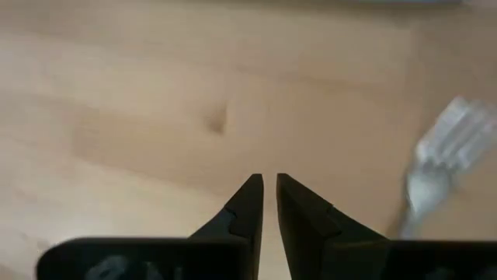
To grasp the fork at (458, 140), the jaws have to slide right.
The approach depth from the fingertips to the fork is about 3.4cm.
